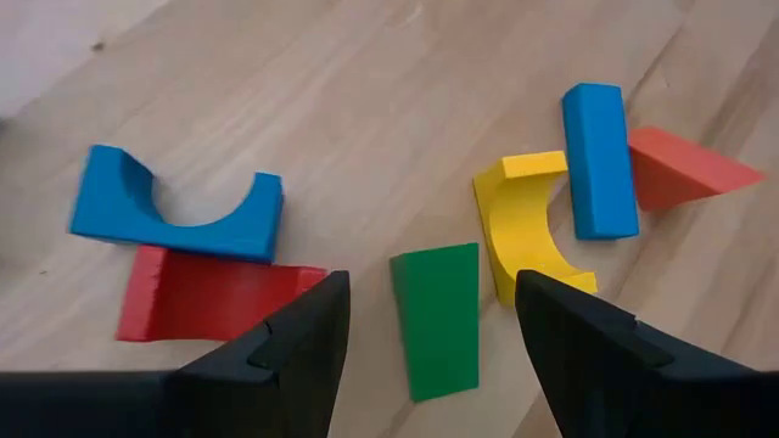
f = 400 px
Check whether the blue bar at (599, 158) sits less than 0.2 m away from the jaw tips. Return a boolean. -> true
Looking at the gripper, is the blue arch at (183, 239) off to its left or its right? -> left
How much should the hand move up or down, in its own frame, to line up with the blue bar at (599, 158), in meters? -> up 0.021 m
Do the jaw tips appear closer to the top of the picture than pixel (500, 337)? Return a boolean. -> true
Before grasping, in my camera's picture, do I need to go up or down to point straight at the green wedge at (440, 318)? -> down
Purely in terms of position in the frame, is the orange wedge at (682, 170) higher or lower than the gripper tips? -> higher
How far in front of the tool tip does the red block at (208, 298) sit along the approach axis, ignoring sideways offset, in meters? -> approx. 0.024 m
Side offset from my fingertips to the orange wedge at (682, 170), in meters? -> right 0.122 m
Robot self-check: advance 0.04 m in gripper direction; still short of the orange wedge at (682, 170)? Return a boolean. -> true
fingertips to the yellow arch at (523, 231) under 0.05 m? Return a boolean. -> false
